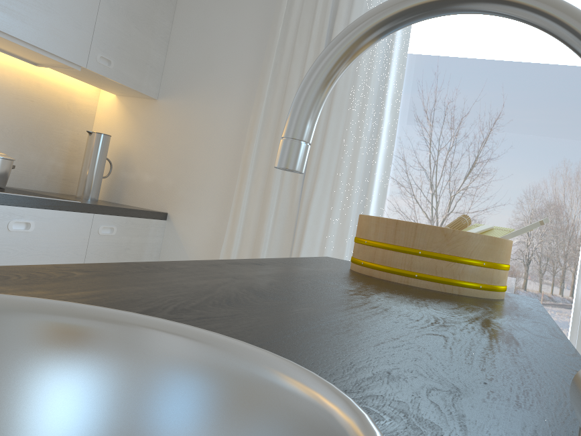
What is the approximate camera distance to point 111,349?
1.59 feet

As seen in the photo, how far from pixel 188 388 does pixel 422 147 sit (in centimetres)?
253

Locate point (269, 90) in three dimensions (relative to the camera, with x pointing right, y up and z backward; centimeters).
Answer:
(-11, 65, -297)

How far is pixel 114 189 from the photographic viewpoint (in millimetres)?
3315

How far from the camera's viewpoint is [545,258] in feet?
8.67

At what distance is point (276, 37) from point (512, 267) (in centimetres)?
158

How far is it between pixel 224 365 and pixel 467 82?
2.61 m

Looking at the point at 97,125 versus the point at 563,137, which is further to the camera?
the point at 97,125

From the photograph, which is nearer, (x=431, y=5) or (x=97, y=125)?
(x=431, y=5)

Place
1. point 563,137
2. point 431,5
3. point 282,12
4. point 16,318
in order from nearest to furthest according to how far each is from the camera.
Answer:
point 431,5 < point 16,318 < point 563,137 < point 282,12

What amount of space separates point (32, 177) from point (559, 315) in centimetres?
260

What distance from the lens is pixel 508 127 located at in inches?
107

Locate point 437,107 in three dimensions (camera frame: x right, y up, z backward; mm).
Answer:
(715, 534, -2832)

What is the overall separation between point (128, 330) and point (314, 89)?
1.01 feet

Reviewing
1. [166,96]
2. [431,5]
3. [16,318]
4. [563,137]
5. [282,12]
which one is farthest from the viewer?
[166,96]

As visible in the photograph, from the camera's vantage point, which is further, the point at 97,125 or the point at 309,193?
the point at 97,125

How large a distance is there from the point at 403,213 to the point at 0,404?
252cm

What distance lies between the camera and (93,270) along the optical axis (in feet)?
2.36

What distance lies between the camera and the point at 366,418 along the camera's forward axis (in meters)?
0.33

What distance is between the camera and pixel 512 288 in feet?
8.80

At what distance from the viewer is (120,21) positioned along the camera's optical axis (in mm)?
2850

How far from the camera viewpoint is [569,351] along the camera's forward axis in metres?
0.74

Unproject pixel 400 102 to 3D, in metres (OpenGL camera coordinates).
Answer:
(0.52, 0.55, -2.78)
